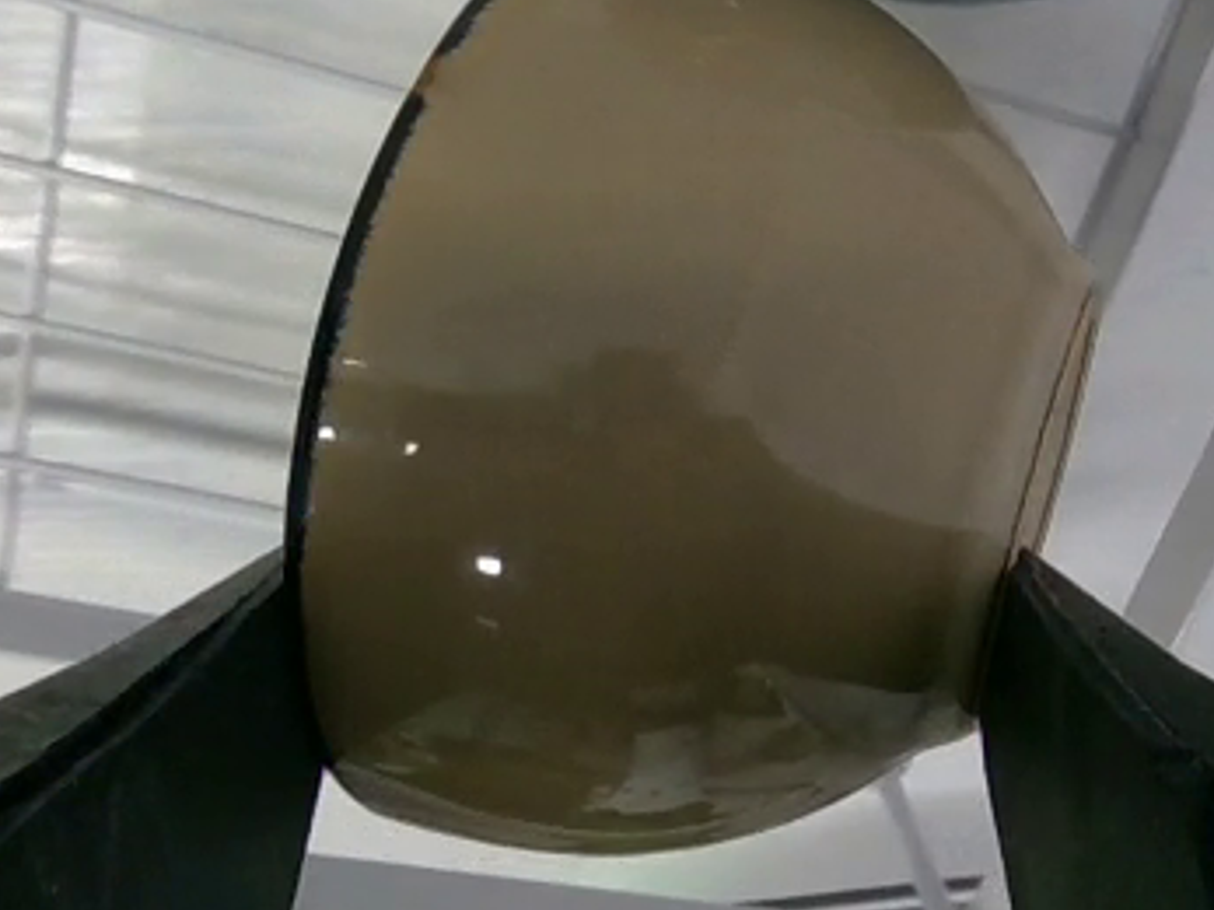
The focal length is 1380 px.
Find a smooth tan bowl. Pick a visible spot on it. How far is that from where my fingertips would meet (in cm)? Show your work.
Where the fingertips would meet: at (652, 577), depth ≈ 14.9 cm
Smooth tan bowl: at (711, 323), depth ≈ 12.1 cm
Forward = object depth − fingertip depth = 12.1 − 14.9 = -2.8 cm
Right of the fingertips ≈ 0.6 cm
Down from the fingertips ≈ -2.6 cm
Total distance = √(forward² + right² + down²) = √((-2.8)² + 0.6² + (-2.6)²) = 3.9 cm
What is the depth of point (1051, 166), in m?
0.284
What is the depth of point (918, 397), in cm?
12.7
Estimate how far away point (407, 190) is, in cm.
12.0
